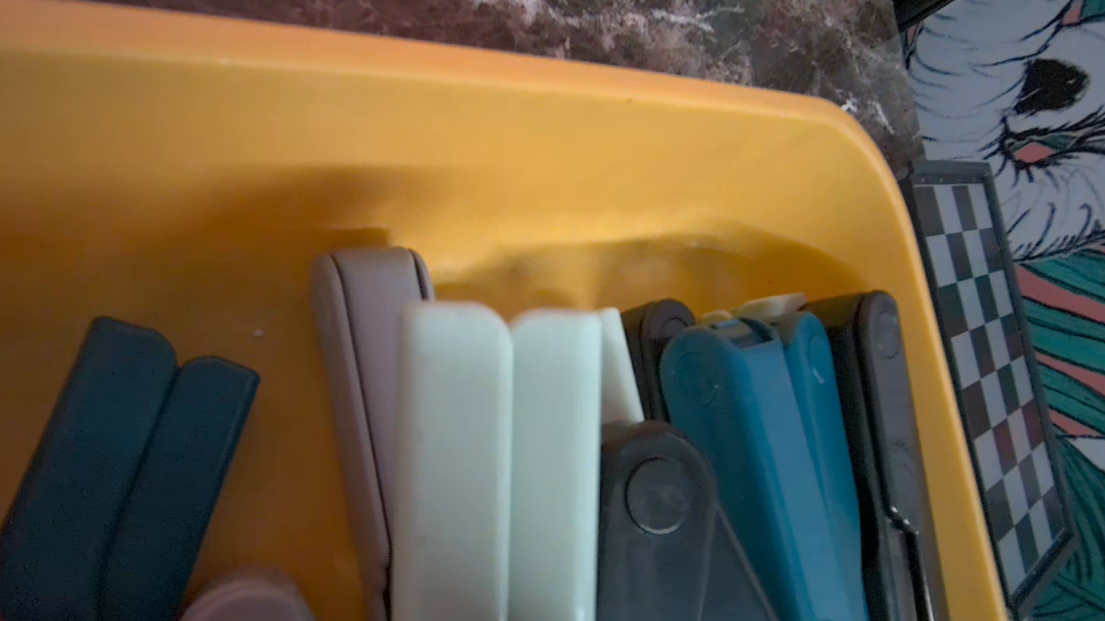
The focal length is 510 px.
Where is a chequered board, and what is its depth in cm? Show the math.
Position in the image: (968, 260)
Opposite edges: (946, 176), (1040, 567)
Apparent span = sqrt((1040 - 946)^2 + (567 - 176)^2) = 402 px
True span: about 23.3 cm
Depth = focal length * true span / apparent span = 510 * 23.3 / 402 = 29.6 cm
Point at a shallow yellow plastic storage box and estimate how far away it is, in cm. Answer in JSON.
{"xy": [38, 163], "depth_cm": 8.4}
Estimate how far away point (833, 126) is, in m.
0.17
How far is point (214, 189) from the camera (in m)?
0.10
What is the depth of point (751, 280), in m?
0.23
